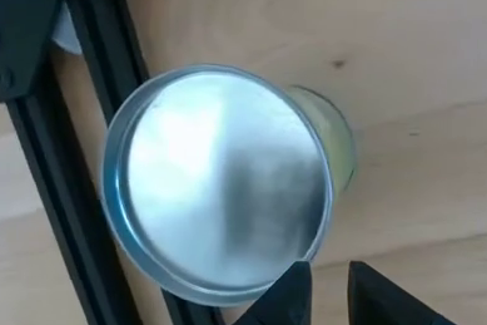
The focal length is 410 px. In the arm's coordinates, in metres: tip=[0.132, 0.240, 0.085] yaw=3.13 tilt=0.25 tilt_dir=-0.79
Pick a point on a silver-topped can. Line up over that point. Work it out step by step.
Silver-topped can: pixel (229, 154)
Where the gripper would land: (346, 215)
Offset right in the picture ≈ -0.029 m
Offset up in the picture ≈ 0.033 m
Picture right, in the arm's axes = (cos(yaw), sin(yaw)) = (cos(3.13), sin(3.13)) = (-1.000, 0.012)
Picture up, in the arm's axes = (-sin(yaw), cos(yaw)) = (-0.012, -1.000)
Move = offset right * picture right + offset up * picture up = -0.029 * (-1.000, 0.012) + 0.033 * (-0.012, -1.000) = (0.029, -0.033) m
Target = tip + move = (0.132, 0.240) + (0.029, -0.033) = (0.161, 0.207) m
Length of the move = sqrt(0.029^2 + (-0.033)^2) = 0.044 m
Lined up to begin with (within 0.02 m)? 0.044 >= 0.02, so no
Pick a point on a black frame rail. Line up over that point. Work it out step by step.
Black frame rail: pixel (9, 5)
Where the gripper would land: (346, 215)
Offset right in the picture ≈ -0.158 m
Offset up in the picture ≈ 0.100 m
Picture right, in the arm's axes = (cos(yaw), sin(yaw)) = (cos(3.13), sin(3.13)) = (-1.000, 0.012)
Picture up, in the arm's axes = (-sin(yaw), cos(yaw)) = (-0.012, -1.000)
Move = offset right * picture right + offset up * picture up = -0.158 * (-1.000, 0.012) + 0.100 * (-0.012, -1.000) = (0.157, -0.102) m
Target = tip + move = (0.132, 0.240) + (0.157, -0.102) = (0.289, 0.138) m
Length of the move = sqrt(0.157^2 + (-0.102)^2) = 0.187 m
Lined up to begin with (within 0.02 m)? 0.187 >= 0.02, so no
